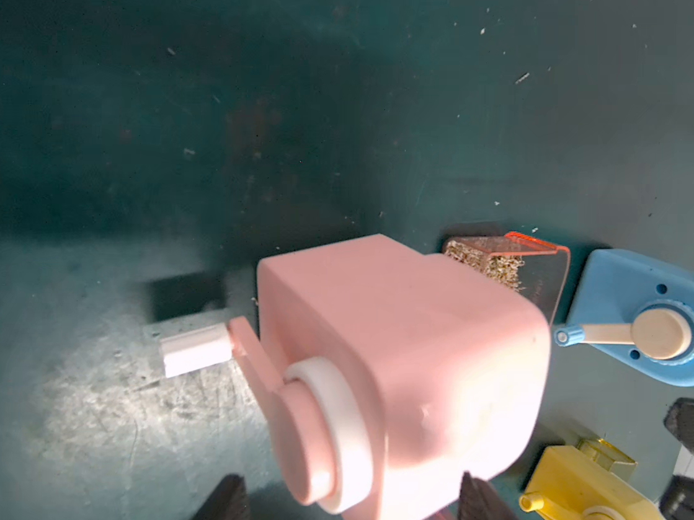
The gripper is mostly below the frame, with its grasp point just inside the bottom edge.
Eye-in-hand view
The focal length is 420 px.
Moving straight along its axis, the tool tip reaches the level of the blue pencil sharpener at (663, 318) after 12.5 centimeters.
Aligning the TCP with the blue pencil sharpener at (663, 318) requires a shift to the right.
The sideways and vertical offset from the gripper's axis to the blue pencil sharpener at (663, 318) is 16.5 centimeters right and 3.4 centimeters down.
